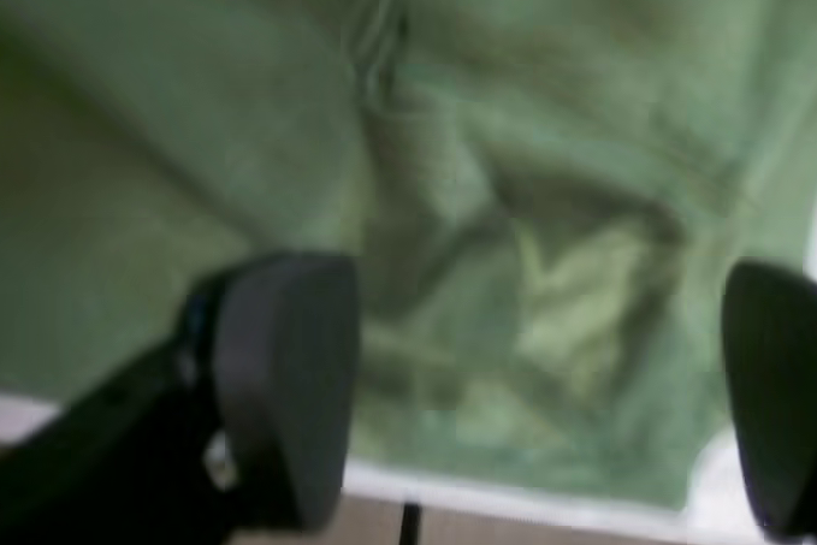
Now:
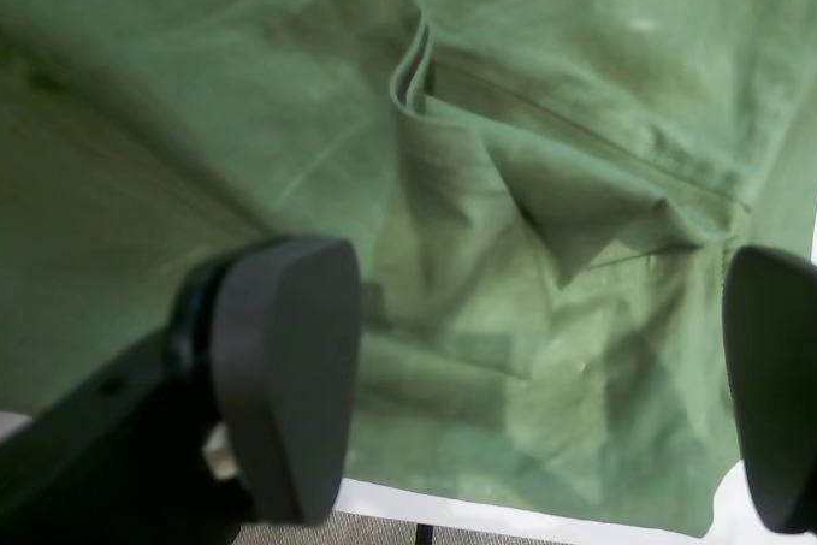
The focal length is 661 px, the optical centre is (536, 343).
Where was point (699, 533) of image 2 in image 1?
[677, 506]
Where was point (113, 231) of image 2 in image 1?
[68, 203]
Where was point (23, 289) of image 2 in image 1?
out of view
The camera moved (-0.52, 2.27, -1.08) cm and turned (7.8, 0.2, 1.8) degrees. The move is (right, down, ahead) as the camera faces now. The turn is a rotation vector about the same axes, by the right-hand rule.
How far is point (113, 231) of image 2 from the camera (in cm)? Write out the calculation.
Match in image 1: (68, 203)
Lens distortion: small
Corrected for the turn = (68, 203) rotated by (-7.8, -0.2, -1.8) degrees = (70, 309)
Parallax in y = 309 - 231 = 78 px
Pixels from centre = 309 - 343 = -34 px
Depth = (focal length · move down - pixels from centre · move ahead) / parallax = (661 · 2.27 - (-34) · (-1.08)) / 78 = (1500.47 - 36.72) / 78 = 1463.75 / 78 = 18.8 cm
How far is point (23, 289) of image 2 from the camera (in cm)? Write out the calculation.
Match in image 1: out of view, so can't triangulate
Depth ≈ 19.1 cm
